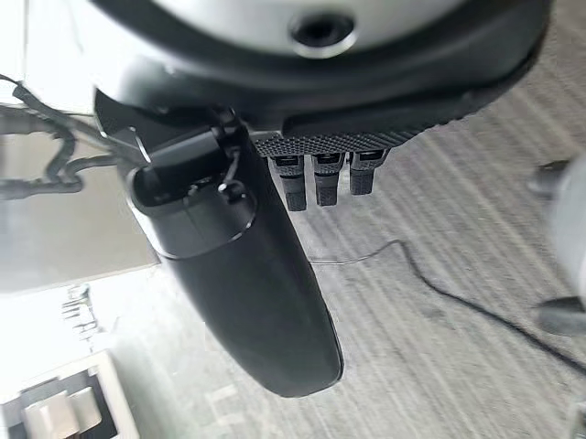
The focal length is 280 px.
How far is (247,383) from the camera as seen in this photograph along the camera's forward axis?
3.486 ft

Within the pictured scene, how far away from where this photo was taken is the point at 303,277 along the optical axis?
84mm

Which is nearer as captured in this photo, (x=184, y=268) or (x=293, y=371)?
(x=184, y=268)

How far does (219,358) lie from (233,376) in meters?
0.10

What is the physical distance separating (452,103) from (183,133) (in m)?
0.06

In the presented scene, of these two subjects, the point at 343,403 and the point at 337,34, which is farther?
the point at 343,403

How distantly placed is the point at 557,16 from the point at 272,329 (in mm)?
688

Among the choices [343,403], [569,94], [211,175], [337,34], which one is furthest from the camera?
[343,403]

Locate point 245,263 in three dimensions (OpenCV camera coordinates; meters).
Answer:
(-0.012, 0.009, 0.072)

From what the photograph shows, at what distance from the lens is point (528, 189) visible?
48.8 cm

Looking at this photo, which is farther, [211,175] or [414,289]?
[414,289]

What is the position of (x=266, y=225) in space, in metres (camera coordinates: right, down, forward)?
(-0.007, -0.001, 0.072)

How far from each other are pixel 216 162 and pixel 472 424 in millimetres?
773

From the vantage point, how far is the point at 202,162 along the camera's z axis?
65 millimetres

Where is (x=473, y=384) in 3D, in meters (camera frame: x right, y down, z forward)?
(0.373, 0.322, 0.563)

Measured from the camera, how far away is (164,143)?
62 mm

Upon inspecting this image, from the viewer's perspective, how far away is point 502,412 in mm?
536

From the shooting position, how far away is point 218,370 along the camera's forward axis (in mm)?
1196

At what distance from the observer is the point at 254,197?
6.9cm

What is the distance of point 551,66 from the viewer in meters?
0.46

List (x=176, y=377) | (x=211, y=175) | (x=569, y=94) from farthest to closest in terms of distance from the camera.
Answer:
(x=176, y=377), (x=569, y=94), (x=211, y=175)

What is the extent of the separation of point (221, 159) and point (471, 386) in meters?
0.72

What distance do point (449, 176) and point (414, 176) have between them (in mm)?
65
